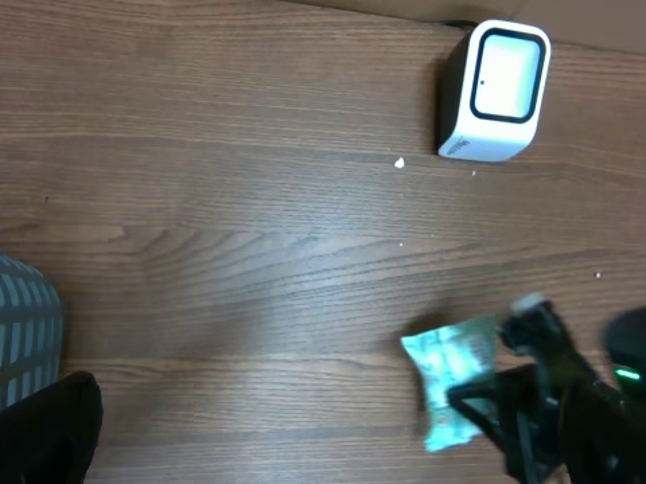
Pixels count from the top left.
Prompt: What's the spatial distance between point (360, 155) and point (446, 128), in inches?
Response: ~3.7in.

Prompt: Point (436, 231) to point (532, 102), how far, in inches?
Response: ~6.4in.

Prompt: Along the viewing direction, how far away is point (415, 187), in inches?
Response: ~19.0in.

